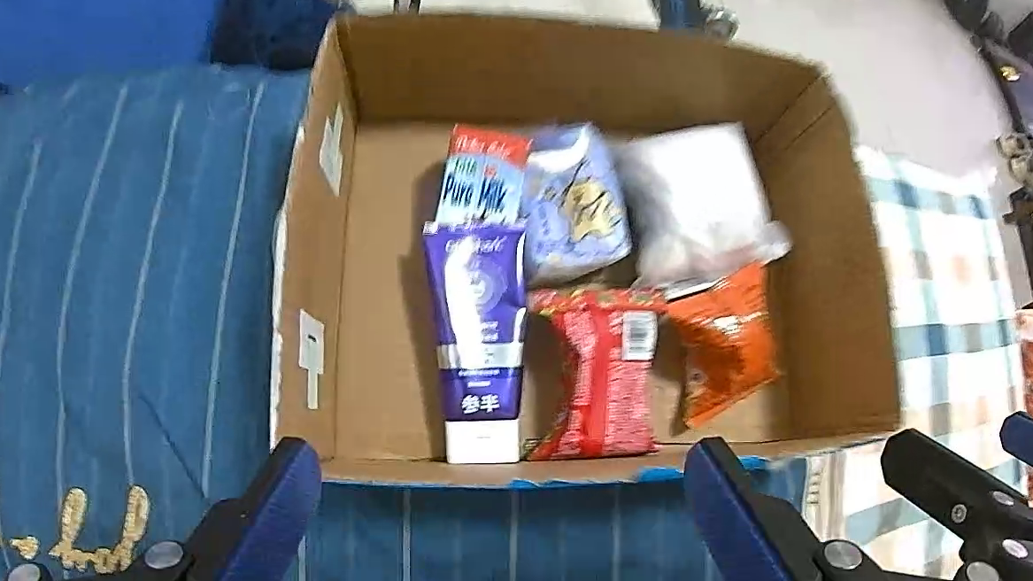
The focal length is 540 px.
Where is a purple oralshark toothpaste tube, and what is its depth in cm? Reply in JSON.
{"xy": [474, 263], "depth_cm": 32.8}
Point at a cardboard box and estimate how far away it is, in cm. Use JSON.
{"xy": [355, 347], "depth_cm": 34.6}
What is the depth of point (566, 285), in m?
0.369
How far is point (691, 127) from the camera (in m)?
0.397
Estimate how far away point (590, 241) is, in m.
0.346
